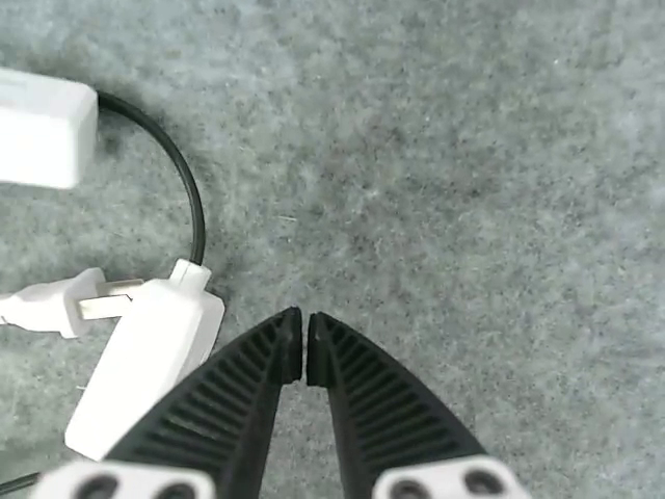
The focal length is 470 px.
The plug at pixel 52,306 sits 133 mm from the camera.
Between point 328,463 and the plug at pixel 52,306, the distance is 99 mm.
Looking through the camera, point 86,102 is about 131 mm away.
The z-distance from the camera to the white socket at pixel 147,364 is 128 mm.
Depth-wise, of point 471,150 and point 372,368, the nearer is point 372,368.
